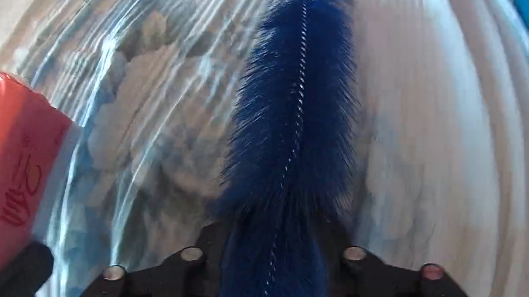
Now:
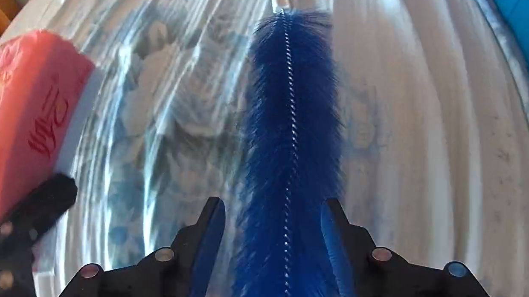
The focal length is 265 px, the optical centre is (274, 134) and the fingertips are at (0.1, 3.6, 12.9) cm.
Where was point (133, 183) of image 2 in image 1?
[97, 236]
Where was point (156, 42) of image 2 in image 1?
[150, 40]
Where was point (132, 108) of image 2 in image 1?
[104, 130]
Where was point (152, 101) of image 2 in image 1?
[132, 126]
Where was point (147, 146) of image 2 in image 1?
[118, 193]
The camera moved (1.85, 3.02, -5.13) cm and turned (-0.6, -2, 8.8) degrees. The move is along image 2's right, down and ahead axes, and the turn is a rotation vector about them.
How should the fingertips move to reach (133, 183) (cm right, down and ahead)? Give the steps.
Match in image 1: (97, 236)
Lens distortion: too large to triangulate
Depth by eye ≈ 15.9 cm
Right of the camera ≈ -9.5 cm
Down from the camera ≈ 3.4 cm
Offset = (right, down, depth) - fingertips = (-9.5, 3.4, 15.9) - (0.1, 3.6, 12.9) = (-9.6, -0.2, 3.0) cm
Between the fingers? no
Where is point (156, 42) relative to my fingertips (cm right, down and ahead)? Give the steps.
Match in image 1: (150, 40)
Lens distortion: too large to triangulate
Depth by eye ≈ 20.9 cm
Right of the camera ≈ -10.4 cm
Down from the camera ≈ -8.2 cm
Offset = (right, down, depth) - fingertips = (-10.4, -8.2, 20.9) - (0.1, 3.6, 12.9) = (-10.5, -11.8, 8.0) cm
Between the fingers? no
